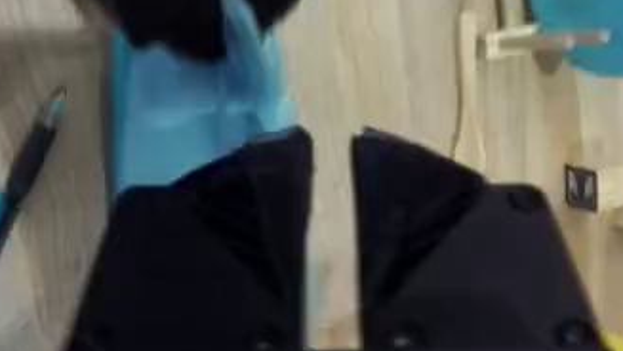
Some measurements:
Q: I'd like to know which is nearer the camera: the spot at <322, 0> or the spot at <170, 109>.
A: The spot at <170, 109> sits closer.
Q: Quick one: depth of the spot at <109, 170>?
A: Depth: 14.0 in.
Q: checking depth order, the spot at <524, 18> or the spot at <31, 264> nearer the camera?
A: The spot at <31, 264> is closer.
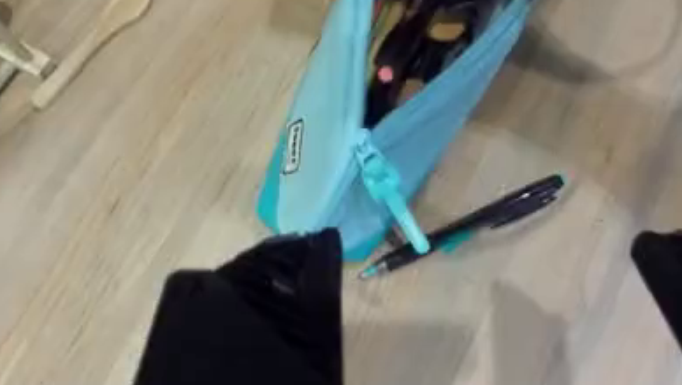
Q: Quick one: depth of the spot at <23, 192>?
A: Depth: 16.2 in.
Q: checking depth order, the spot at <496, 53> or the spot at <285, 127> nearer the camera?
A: The spot at <496, 53> is closer.
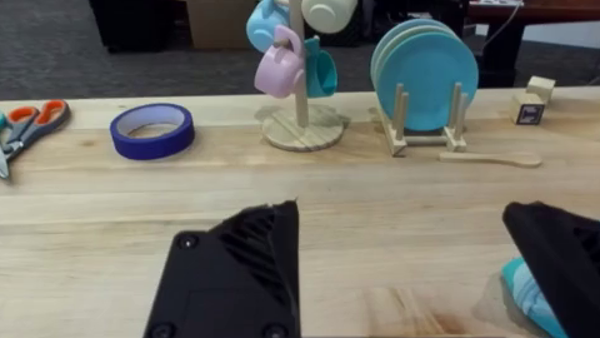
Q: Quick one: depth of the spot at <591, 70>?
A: Depth: 108.0 in.
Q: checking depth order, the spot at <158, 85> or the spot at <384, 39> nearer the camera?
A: The spot at <384, 39> is closer.
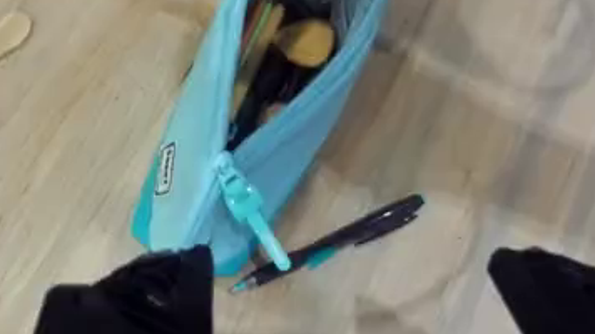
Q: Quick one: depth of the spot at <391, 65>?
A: Depth: 18.5 in.
